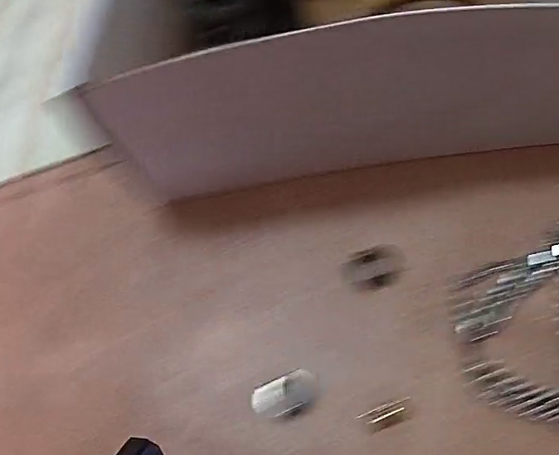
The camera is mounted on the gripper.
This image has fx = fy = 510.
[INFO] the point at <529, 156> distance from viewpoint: 17.5 cm
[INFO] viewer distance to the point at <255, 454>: 14.9 cm
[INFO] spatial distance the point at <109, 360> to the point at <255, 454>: 6.5 cm
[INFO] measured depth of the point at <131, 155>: 17.1 cm
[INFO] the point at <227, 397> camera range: 16.0 cm
